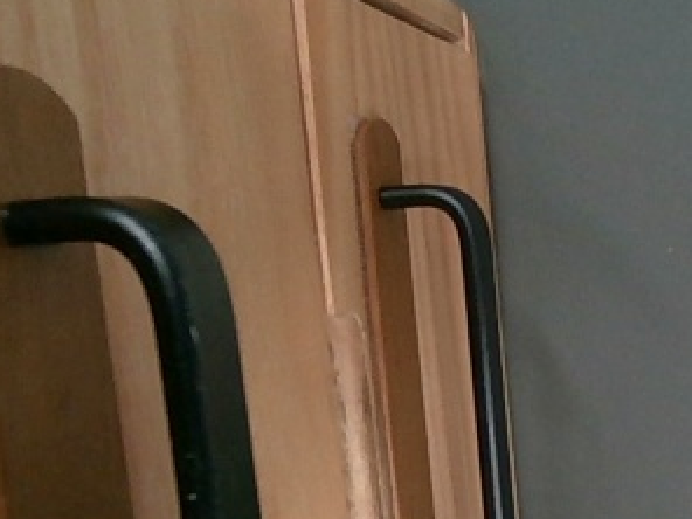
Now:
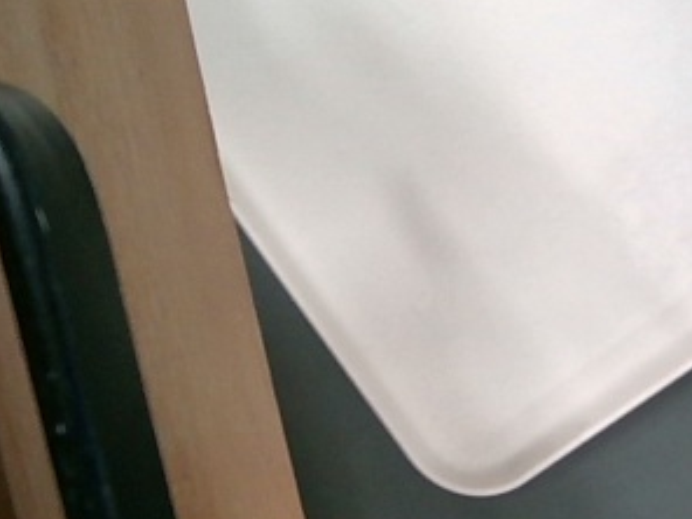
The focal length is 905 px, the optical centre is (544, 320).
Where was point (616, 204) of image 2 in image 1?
out of view
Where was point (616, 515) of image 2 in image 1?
out of view
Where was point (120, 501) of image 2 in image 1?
on the gripper
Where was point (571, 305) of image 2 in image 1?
out of view
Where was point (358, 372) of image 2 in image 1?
out of view
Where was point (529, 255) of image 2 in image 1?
out of view
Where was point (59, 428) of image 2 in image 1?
on the gripper
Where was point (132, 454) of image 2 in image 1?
on the gripper
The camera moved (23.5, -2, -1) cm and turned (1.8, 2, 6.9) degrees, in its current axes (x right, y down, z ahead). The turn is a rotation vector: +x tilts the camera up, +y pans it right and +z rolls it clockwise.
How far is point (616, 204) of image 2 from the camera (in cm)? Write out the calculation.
In image 1: out of view, so can't triangulate
Depth by eye ~ 35.8 cm
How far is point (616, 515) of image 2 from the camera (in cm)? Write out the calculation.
In image 1: out of view, so can't triangulate
Depth by eye ~ 37.6 cm
